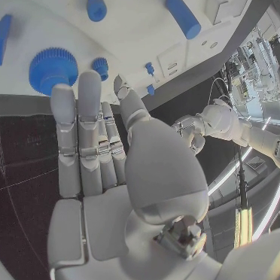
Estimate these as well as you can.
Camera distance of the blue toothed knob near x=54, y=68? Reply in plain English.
In camera coordinates, the blue toothed knob near x=54, y=68 has a depth of 70 millimeters.

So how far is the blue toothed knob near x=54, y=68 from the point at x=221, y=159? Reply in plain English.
The estimated distance from the point at x=221, y=159 to the blue toothed knob near x=54, y=68 is 1625 millimeters.

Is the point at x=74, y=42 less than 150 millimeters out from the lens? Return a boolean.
True

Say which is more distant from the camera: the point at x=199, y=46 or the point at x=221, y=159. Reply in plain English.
Checking the point at x=199, y=46 against the point at x=221, y=159, the farther from the camera turns out to be the point at x=221, y=159.

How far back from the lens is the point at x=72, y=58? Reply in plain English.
The range from the camera to the point at x=72, y=58 is 81 millimeters.

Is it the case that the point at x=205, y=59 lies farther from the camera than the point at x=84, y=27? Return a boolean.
True

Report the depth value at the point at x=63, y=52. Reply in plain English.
From the viewpoint of this photo, the point at x=63, y=52 is 69 millimeters away.

